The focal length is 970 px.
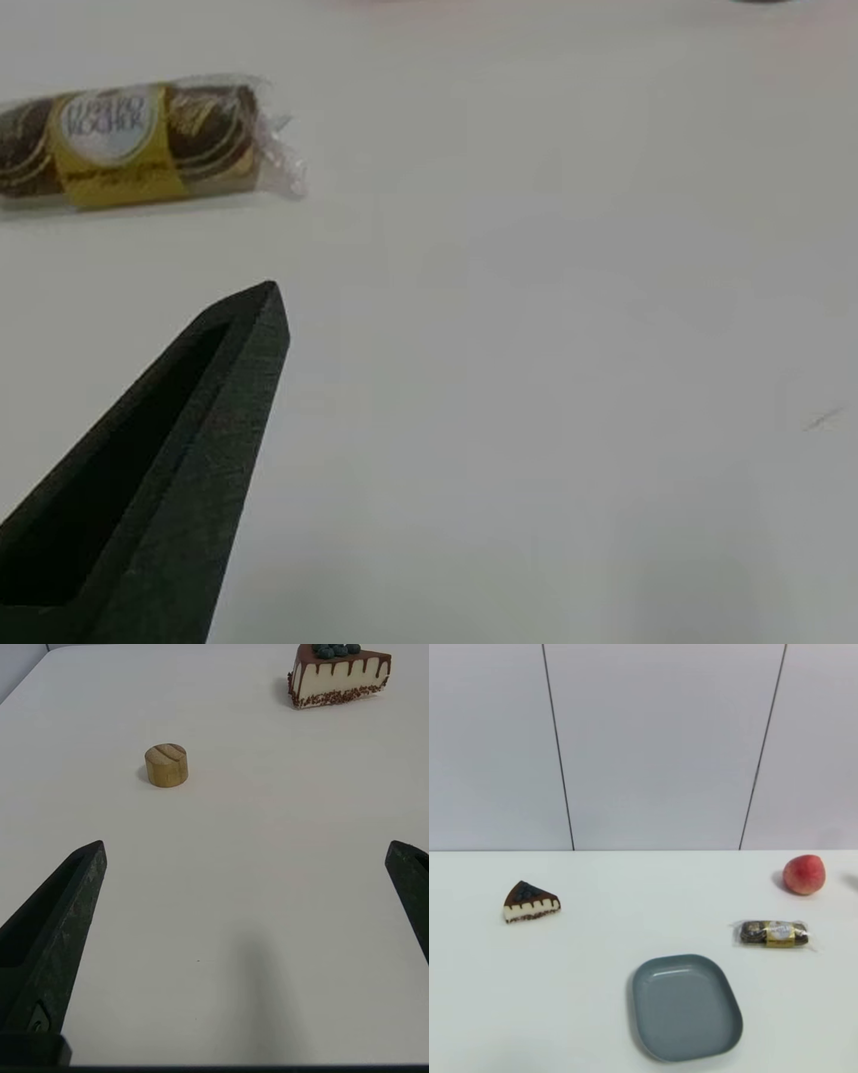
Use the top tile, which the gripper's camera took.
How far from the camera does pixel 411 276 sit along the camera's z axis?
33.5cm

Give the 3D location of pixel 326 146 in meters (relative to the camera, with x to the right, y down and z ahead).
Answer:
(-0.038, -0.067, 0.385)

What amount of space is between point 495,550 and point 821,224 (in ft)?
0.526

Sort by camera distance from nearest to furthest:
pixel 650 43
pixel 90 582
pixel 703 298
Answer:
pixel 90 582 → pixel 703 298 → pixel 650 43

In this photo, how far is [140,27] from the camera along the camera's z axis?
45.5 cm

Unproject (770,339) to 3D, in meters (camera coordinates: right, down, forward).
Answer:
(0.108, 0.006, 0.293)

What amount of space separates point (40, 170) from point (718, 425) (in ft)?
0.841

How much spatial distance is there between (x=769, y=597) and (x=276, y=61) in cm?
29.8

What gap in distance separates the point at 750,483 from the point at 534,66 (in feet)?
0.674

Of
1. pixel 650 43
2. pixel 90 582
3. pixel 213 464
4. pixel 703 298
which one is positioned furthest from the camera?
pixel 650 43

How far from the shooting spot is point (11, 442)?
12.64 inches

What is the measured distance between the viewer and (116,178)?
0.367 m

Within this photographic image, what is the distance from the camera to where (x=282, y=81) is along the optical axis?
0.415 meters

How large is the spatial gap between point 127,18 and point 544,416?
0.290 meters

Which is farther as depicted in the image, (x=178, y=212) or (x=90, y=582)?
(x=178, y=212)

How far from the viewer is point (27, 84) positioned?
0.440m

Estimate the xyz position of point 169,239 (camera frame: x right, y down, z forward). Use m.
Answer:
(-0.092, -0.030, 0.367)

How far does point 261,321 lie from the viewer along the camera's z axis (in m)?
0.116

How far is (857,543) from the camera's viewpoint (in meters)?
0.248

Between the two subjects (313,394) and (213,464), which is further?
(313,394)

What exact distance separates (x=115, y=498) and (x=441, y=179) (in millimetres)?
282

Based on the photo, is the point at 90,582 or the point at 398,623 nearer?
the point at 90,582

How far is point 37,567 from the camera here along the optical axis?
84 millimetres
